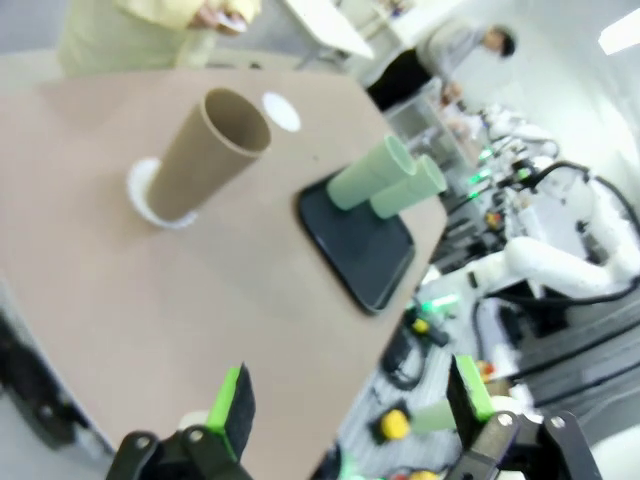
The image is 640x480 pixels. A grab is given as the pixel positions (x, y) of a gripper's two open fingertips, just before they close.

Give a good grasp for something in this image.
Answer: [[176, 128], [250, 177]]

